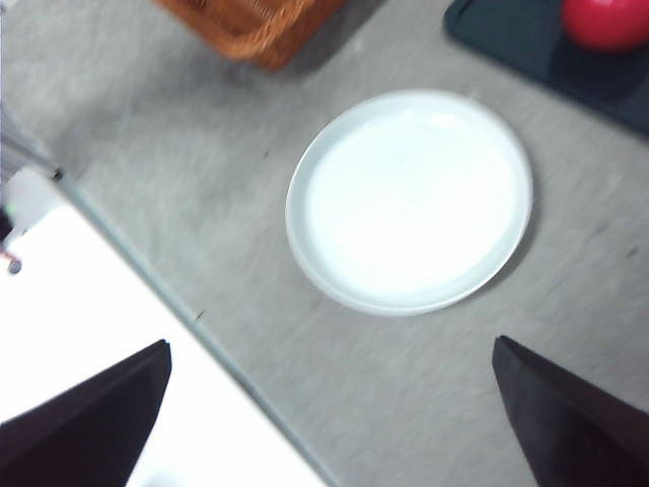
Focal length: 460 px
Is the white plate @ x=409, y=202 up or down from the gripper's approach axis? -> down
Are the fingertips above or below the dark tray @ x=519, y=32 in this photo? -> below
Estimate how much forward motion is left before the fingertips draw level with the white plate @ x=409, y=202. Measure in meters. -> 0.247 m
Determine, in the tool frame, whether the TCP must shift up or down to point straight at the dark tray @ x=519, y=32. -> up
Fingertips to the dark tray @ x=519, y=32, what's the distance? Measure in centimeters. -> 36.6 cm
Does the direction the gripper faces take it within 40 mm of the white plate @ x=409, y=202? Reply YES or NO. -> NO
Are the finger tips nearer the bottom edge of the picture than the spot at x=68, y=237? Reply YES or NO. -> YES
